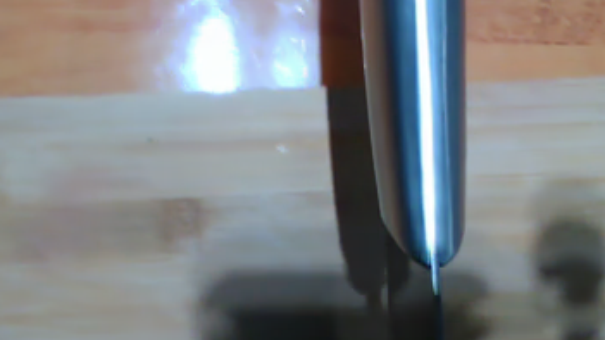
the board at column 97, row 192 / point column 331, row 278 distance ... 85 millimetres
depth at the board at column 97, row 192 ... 260 millimetres
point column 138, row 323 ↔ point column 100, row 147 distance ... 61 millimetres
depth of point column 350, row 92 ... 268 millimetres
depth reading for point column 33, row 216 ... 258 millimetres
